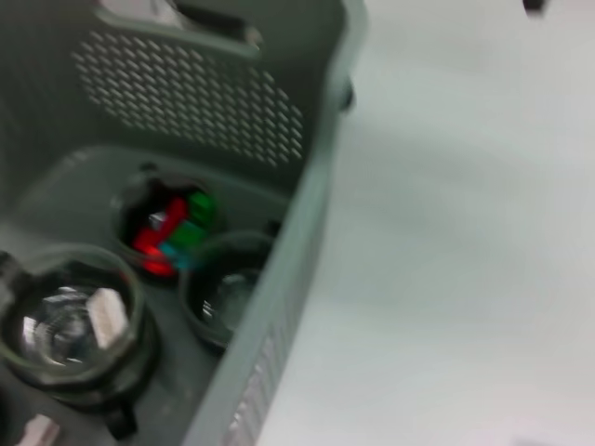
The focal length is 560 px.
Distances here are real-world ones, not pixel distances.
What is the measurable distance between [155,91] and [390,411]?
26.5 centimetres

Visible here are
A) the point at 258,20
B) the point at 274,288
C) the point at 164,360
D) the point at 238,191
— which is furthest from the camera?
the point at 238,191

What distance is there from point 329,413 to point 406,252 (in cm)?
12.8

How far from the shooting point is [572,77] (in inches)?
19.68

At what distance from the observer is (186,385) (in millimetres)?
360

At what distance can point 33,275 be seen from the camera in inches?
12.39

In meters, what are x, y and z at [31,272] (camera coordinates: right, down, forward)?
(-0.142, 0.025, 0.313)

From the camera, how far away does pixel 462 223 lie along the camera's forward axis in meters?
0.422

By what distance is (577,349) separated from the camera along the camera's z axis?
1.209ft

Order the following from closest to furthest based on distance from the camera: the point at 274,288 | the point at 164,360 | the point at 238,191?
the point at 274,288
the point at 164,360
the point at 238,191

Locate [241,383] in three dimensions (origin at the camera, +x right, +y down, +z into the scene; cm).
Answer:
(-1.8, 5.7, 20.8)

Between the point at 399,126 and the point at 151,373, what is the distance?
27.7cm

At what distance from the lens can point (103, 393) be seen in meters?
0.318

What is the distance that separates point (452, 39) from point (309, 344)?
12.82 inches

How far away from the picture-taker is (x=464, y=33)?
0.533m

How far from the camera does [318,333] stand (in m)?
0.378

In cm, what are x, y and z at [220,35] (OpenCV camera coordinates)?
(-4.5, -12.3, 36.6)

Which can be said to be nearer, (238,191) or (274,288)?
(274,288)

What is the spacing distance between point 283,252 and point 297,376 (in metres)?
0.153

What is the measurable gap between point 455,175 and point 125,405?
0.954ft

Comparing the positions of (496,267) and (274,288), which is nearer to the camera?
(274,288)

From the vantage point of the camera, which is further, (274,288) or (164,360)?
(164,360)

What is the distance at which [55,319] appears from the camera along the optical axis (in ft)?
1.070
